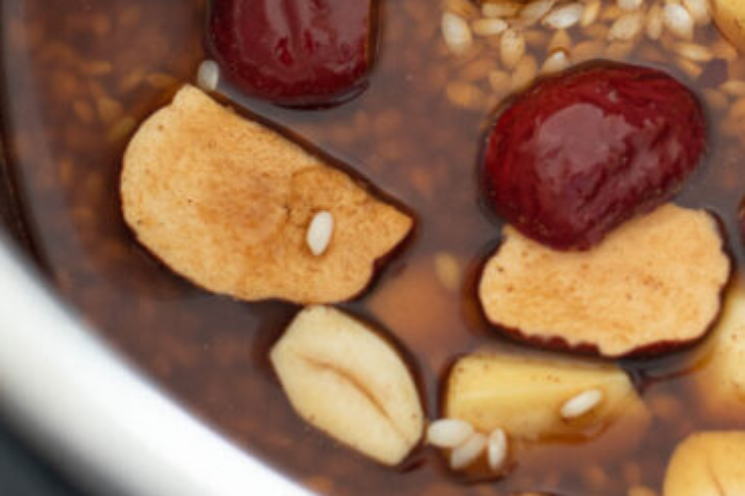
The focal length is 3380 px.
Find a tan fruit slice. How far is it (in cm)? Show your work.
Location: (252, 207)
Opposite edges: (124, 154), (381, 260)
Span in pixels = √((381 − 124)² + (260 − 154)²) = 278 px
True span ≈ 3.6 cm
Distance from the camera = focal length × true span / span in pixels = 3380 × 3.6 / 278 = 43.8 cm
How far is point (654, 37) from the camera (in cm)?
45.0
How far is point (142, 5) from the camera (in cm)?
45.6
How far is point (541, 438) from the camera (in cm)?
43.0
